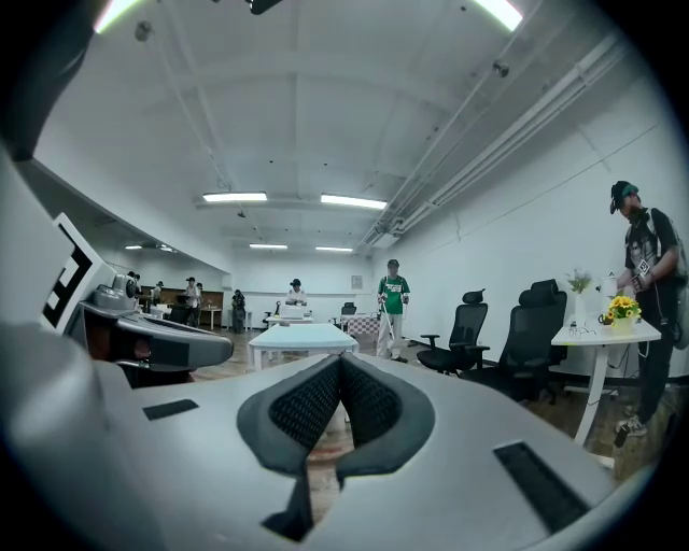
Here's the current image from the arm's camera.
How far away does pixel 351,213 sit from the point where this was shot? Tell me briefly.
The range from the camera to pixel 351,213 is 3.83 m.

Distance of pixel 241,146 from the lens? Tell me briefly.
In camera coordinates, pixel 241,146 has a depth of 2.14 m.

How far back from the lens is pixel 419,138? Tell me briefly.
The depth of pixel 419,138 is 2.15 m.

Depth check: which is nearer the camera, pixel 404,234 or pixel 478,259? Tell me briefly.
Between pixel 404,234 and pixel 478,259, the lens is nearest to pixel 478,259.

